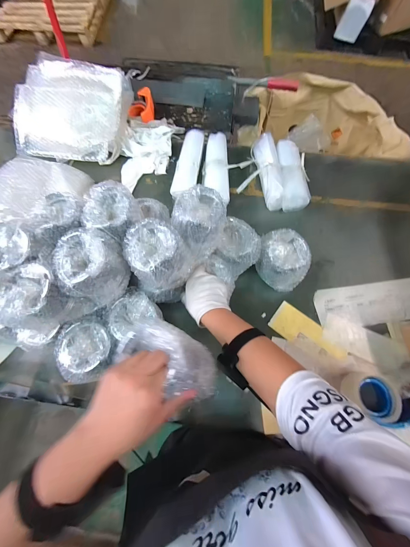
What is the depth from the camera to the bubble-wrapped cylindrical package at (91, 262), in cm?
45.0
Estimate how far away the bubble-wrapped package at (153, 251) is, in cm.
45.6
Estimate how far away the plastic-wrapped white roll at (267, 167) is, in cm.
70.0
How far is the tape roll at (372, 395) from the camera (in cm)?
49.1
